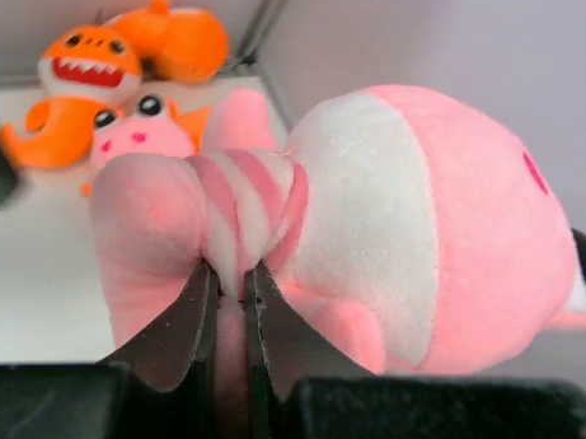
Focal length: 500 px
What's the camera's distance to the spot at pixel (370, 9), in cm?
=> I'd estimate 64.3 centimeters.
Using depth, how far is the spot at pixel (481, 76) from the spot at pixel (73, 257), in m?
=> Just about 0.487 meters.
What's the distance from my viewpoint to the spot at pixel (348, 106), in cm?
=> 16.0 centimeters or so.
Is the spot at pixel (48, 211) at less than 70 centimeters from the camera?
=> Yes.
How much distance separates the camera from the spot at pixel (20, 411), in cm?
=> Estimated at 3.1 centimeters.
